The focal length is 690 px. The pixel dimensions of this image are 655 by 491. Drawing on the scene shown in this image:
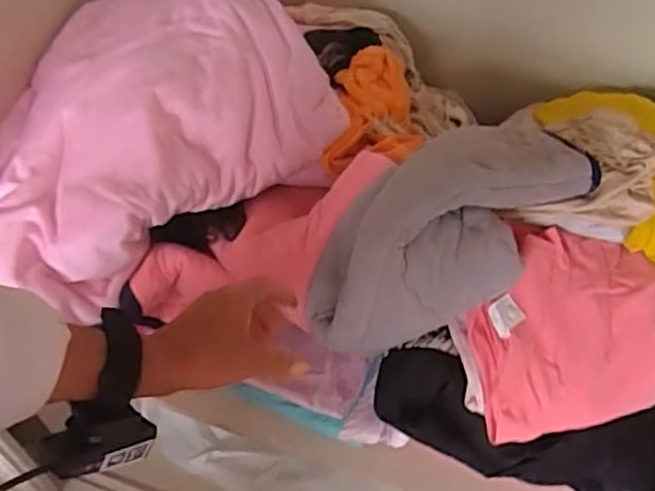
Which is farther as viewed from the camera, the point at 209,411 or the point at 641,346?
the point at 209,411

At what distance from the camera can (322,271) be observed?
678 mm

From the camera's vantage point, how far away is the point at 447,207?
2.053 ft

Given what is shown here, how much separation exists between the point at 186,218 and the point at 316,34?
1.045ft

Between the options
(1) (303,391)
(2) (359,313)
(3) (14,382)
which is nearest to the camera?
(3) (14,382)

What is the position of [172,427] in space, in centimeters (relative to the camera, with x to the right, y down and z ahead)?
(-27.6, 32.2, 123.3)

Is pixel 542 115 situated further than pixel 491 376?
Yes

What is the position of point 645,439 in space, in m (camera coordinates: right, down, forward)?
(0.314, 0.192, 0.682)

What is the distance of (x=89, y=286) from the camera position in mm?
699

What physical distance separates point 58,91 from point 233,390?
1.267 ft

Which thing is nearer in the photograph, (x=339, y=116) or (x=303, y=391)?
(x=339, y=116)

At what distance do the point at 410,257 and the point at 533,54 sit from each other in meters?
0.490

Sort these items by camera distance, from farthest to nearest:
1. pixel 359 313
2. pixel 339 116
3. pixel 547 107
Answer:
pixel 547 107, pixel 339 116, pixel 359 313

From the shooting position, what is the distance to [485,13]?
966 millimetres

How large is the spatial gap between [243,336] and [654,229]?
18.12 inches

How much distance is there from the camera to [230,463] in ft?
3.987

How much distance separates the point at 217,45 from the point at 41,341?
0.450 m

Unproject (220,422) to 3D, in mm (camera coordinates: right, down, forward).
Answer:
(-126, 209, 821)

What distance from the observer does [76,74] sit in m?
0.781

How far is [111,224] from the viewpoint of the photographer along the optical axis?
0.661 meters

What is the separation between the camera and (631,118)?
2.625 ft

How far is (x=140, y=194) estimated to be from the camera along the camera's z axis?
2.222 ft

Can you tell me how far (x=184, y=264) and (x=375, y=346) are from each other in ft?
0.749
